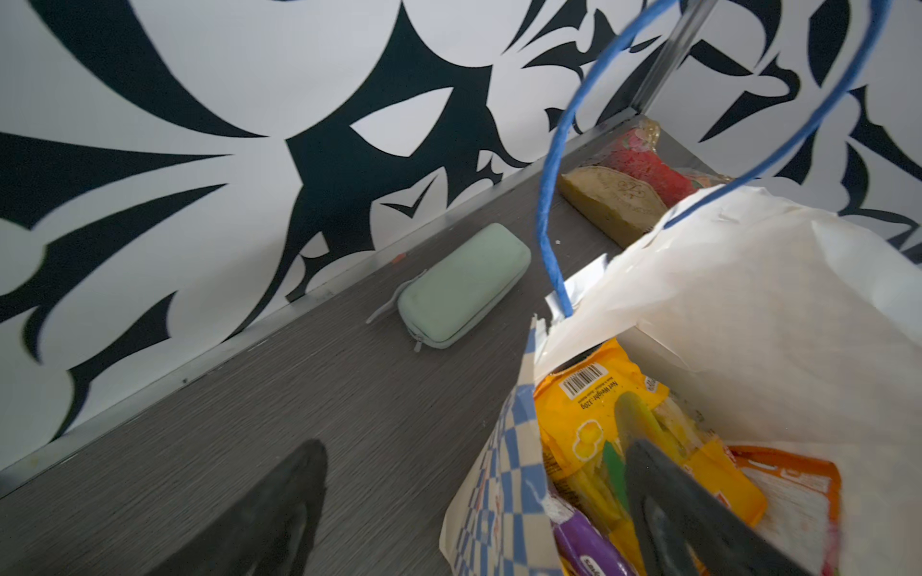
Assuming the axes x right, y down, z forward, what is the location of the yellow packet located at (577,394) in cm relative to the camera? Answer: (10.4, 11.0, 31.7)
